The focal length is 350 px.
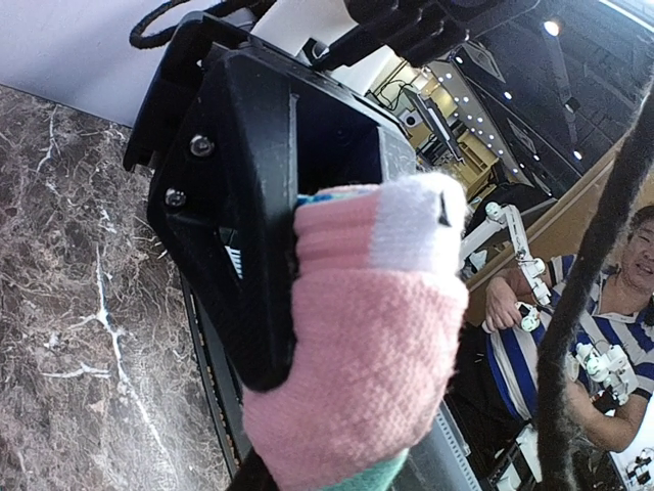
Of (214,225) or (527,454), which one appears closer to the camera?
(214,225)

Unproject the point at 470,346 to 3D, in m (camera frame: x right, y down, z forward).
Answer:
(0.447, 0.292, 0.938)

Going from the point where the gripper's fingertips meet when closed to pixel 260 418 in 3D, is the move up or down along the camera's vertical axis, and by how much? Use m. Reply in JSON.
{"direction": "up", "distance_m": 0.019}

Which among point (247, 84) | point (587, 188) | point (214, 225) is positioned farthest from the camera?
point (587, 188)

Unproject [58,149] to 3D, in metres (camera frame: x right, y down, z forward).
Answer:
(-0.396, -0.147, 0.421)

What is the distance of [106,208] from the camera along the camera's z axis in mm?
428

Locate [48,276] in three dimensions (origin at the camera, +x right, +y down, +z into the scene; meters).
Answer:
(-0.296, 0.033, 0.306)

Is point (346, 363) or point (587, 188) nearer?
point (346, 363)

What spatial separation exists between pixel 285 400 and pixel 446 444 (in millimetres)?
664

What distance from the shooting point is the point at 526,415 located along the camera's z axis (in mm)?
793

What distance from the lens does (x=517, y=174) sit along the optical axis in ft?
12.19

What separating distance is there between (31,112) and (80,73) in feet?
0.41

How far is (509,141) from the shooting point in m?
3.77

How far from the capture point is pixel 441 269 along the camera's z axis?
2.44 inches

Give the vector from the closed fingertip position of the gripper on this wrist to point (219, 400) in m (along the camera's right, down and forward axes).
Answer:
(-0.116, 0.122, 0.273)

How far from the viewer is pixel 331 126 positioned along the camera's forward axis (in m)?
0.11

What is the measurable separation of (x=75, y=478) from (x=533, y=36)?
3866mm

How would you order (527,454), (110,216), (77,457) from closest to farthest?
1. (77,457)
2. (110,216)
3. (527,454)

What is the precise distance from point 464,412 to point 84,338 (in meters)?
0.83

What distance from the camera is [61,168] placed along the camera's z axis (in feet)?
1.33

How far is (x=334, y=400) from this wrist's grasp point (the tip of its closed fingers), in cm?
4.3

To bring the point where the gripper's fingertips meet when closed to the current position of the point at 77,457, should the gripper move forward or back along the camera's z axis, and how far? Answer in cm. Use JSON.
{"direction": "forward", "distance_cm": 12.4}

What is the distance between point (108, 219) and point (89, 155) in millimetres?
137

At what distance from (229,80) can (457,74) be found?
13.966ft

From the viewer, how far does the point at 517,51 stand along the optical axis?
2.81 meters

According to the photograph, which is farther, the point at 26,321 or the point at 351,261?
the point at 26,321

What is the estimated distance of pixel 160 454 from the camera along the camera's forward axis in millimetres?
274
